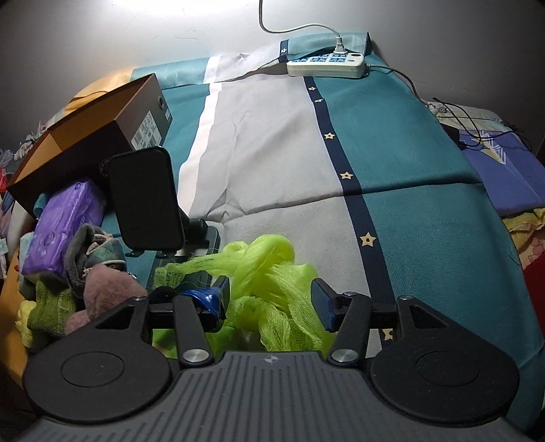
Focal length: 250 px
Camera distance of the point at <222, 21>?
Answer:
49.0 cm
Could you tell me how far apart the point at <63, 176> and the point at <354, 214> really are?
Answer:
41.9 cm
Along the optical axis, what's the offset from the point at <144, 292> to the point at <100, 245>?
Answer:
4.4 cm
depth of the point at <120, 95> relative to the point at <354, 214>, how much more
Answer:
15.6 cm
How far away from the viewer does the point at <63, 176> sit?
Answer:
29.3 cm
Estimate the distance between the camera and the point at <149, 114>.
Answer:
36.5 cm
Using depth, how far is the point at <222, 21> from the point at <149, 114>?
Answer:
36.2 cm
